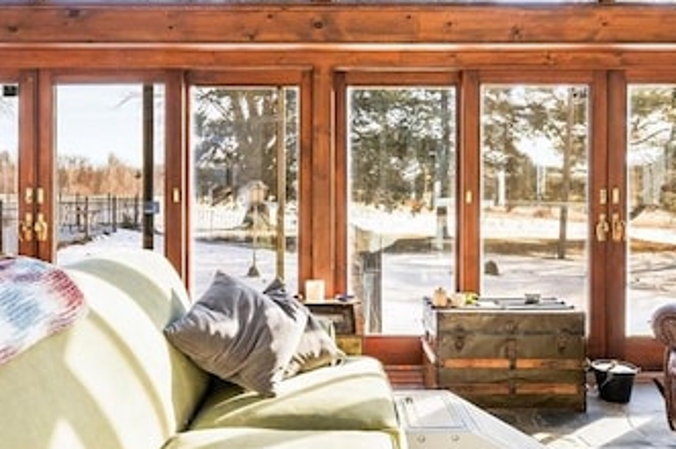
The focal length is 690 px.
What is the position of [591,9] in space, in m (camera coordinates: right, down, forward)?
(1.51, -1.29, 3.98)

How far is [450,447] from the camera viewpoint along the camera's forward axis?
2.38m

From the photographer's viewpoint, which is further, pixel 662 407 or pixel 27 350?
pixel 662 407

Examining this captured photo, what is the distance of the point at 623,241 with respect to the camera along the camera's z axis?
456cm

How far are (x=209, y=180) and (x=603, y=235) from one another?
2.63m

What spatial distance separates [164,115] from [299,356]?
226 cm

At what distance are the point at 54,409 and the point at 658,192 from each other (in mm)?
4070

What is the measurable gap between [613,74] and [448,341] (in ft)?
6.82

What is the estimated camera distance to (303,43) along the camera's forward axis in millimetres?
3949

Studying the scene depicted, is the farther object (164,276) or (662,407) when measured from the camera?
(662,407)

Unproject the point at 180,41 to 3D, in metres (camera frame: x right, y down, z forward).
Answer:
(-0.93, -1.08, 3.98)

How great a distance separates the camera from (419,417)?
2559mm

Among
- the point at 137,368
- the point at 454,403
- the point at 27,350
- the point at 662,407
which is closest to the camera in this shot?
the point at 27,350

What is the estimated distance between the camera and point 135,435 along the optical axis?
1.99 meters

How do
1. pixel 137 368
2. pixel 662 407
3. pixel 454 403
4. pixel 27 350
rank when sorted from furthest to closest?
1. pixel 662 407
2. pixel 454 403
3. pixel 137 368
4. pixel 27 350

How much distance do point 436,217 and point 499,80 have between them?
3.26 ft

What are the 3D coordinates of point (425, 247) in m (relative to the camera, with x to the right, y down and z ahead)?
(0.59, 0.15, 4.62)

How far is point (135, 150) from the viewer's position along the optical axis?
14.9 feet

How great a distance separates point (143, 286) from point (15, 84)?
2678mm

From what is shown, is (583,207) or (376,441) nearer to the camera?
(376,441)

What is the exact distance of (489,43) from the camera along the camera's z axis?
4.00 m

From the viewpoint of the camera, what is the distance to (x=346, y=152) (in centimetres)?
449

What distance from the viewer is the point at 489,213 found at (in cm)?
456
